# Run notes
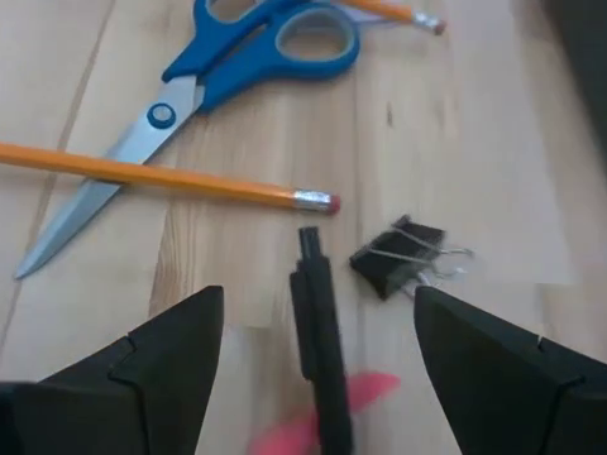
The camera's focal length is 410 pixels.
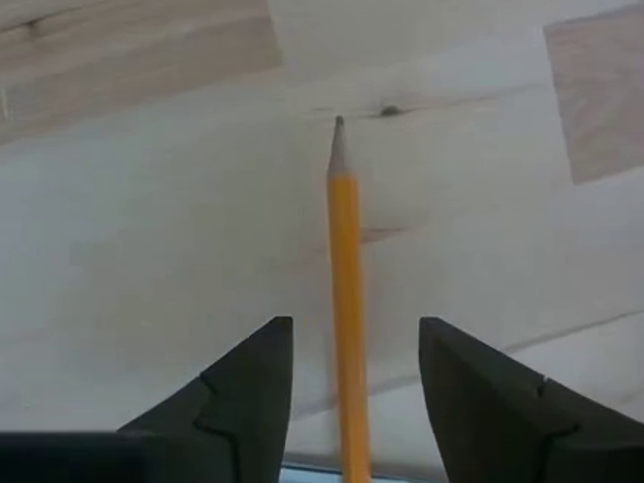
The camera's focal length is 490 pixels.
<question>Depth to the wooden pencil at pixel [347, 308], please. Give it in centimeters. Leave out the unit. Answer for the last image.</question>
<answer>13.6</answer>
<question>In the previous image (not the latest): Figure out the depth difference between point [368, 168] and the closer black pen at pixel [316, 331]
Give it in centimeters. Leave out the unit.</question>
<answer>7.1</answer>
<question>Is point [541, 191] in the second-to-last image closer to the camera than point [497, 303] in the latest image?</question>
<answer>no</answer>
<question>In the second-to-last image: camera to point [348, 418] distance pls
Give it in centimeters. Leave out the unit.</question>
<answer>11.9</answer>
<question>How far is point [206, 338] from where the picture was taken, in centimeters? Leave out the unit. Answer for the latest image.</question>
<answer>13.3</answer>
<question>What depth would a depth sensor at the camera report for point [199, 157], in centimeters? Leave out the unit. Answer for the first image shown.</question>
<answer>17.0</answer>
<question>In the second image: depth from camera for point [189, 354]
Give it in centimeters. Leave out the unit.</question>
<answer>13.2</answer>
